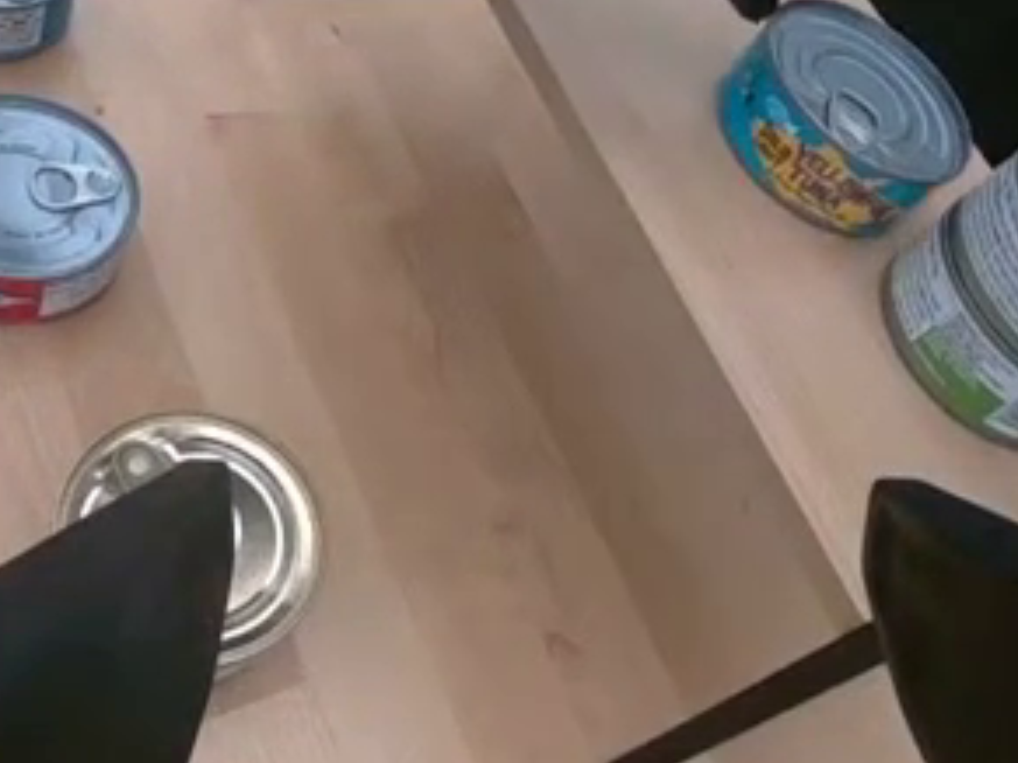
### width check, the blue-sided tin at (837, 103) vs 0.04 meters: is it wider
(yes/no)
yes

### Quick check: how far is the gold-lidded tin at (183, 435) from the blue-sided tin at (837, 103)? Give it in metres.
about 0.246 meters

